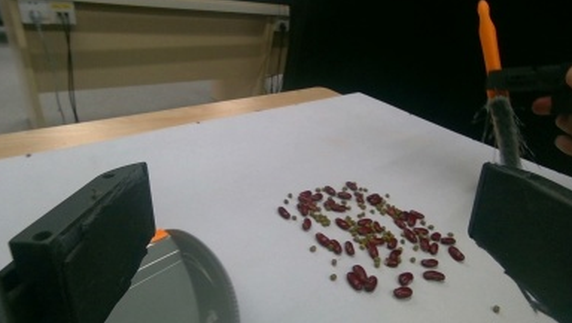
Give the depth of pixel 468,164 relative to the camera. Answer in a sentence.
Pixel 468,164 lies at roughly 19 in from the camera.
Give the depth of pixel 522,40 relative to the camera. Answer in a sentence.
Pixel 522,40 lies at roughly 30 in from the camera.
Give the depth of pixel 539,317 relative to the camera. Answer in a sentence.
Pixel 539,317 lies at roughly 10 in from the camera.
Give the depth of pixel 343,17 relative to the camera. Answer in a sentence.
Pixel 343,17 lies at roughly 49 in from the camera.
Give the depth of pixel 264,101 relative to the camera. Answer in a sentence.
Pixel 264,101 lies at roughly 24 in from the camera.
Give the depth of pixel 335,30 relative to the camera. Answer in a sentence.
Pixel 335,30 lies at roughly 51 in from the camera.
